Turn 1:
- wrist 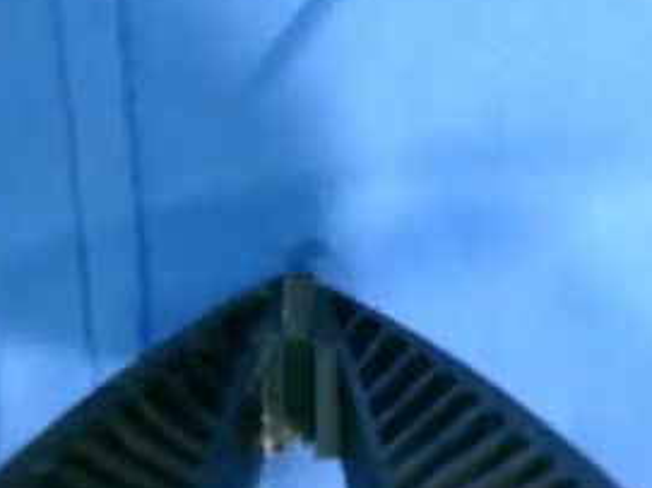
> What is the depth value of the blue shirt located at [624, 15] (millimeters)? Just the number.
130
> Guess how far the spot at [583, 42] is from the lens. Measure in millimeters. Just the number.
131
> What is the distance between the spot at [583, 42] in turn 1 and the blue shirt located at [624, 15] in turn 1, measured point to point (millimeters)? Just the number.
6
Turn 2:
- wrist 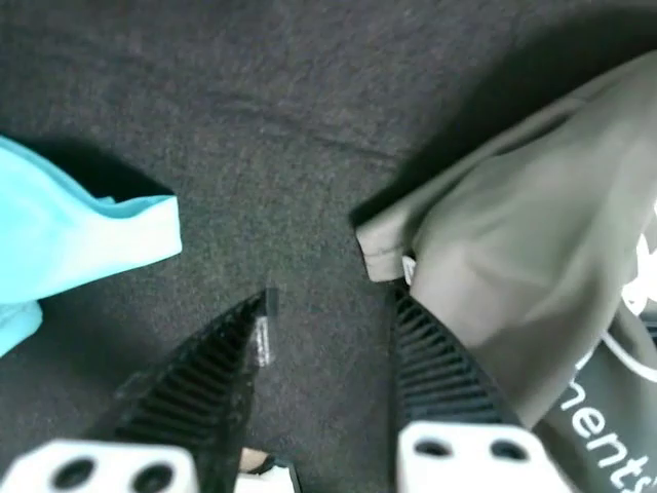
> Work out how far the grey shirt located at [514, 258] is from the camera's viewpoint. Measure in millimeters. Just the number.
195
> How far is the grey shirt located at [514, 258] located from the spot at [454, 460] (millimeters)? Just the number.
138
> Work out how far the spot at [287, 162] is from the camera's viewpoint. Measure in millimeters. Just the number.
225
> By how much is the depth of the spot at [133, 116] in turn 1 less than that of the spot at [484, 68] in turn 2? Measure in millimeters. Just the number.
63
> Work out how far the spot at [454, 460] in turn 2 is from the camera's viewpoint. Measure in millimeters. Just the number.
73
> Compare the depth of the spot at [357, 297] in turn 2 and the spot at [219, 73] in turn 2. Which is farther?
spot at [357, 297] in turn 2
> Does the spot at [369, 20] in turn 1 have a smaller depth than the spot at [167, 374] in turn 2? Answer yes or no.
No.
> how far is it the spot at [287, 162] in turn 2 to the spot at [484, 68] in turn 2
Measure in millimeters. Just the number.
97
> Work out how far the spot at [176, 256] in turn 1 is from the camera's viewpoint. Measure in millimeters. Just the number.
145
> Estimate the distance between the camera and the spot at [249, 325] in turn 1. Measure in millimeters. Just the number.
126
